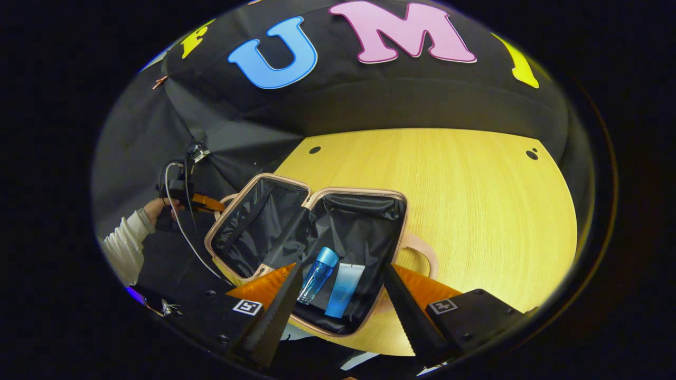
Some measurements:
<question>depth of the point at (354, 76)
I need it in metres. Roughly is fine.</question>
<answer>0.42 metres.</answer>
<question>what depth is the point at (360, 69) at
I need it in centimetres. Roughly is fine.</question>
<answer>39 centimetres.</answer>
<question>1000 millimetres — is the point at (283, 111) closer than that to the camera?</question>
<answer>Yes.</answer>
